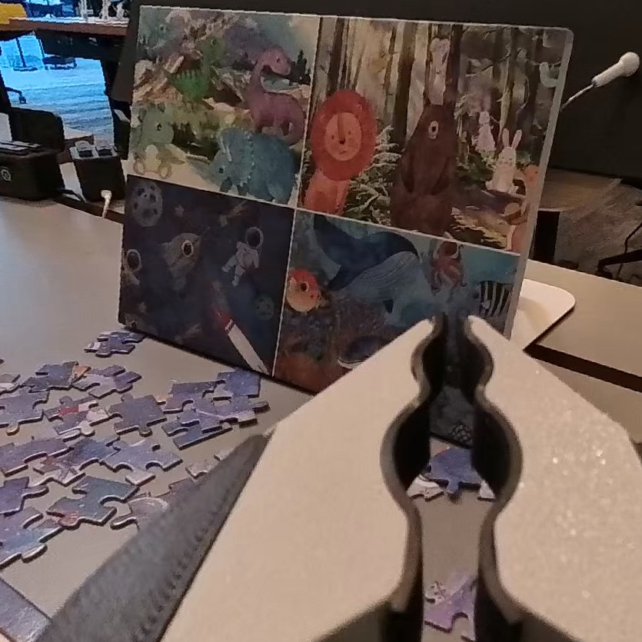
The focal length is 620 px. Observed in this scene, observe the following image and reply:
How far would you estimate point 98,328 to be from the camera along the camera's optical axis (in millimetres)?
511

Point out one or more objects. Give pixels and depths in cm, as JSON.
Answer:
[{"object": "picture board", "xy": [340, 197], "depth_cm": 38.4}]

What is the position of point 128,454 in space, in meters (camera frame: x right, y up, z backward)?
(-0.099, -0.076, -0.366)

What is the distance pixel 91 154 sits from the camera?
2.685 ft

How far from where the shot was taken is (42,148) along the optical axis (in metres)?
0.830

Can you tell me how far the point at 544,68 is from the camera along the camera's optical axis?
0.302m

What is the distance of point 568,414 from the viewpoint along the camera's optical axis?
9.3cm

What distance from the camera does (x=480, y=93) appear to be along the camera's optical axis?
0.324m

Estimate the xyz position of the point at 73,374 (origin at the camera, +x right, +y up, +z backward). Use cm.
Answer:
(-15.3, -4.0, -45.2)

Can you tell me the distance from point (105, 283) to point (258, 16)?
0.279m

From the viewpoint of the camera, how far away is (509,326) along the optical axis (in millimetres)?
325

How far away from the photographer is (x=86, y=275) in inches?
24.16
